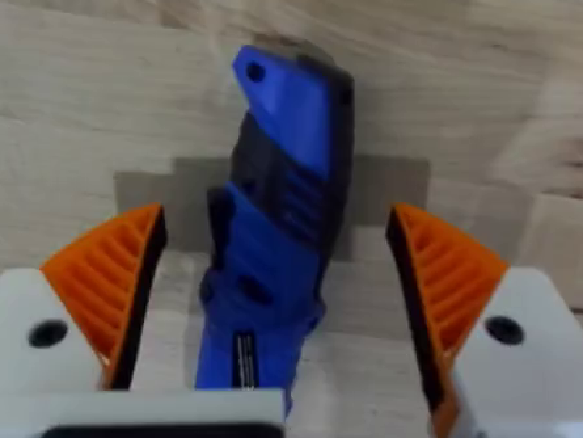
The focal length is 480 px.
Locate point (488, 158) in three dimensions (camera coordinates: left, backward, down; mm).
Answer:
(-85, -212, -26)

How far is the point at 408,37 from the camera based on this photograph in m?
0.19

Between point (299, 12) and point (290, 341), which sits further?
point (290, 341)

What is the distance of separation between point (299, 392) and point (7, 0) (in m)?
0.23

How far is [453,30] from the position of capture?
0.19 metres

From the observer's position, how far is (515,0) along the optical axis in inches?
7.29

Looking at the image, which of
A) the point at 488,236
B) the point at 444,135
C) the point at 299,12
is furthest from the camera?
the point at 488,236

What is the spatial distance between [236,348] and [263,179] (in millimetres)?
84

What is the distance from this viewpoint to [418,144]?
0.21 meters

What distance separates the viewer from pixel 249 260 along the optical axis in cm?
18.8

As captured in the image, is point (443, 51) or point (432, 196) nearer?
point (443, 51)

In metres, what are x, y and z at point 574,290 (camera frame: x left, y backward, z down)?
(-0.138, -0.243, 0.035)

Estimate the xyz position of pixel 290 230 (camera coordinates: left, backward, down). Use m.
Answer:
(0.001, -0.181, 0.004)

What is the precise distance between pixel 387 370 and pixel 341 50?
6.68 inches

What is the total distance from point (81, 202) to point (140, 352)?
0.298 ft

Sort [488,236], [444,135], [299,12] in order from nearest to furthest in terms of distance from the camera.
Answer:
[299,12], [444,135], [488,236]

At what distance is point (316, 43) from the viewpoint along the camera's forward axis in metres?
0.19

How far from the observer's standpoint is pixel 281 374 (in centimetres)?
22.2

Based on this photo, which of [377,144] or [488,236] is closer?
[377,144]

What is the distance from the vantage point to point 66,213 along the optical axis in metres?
0.22

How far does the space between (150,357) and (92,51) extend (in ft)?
0.53

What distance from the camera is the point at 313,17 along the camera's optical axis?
0.609 ft

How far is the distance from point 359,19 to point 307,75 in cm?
4.5
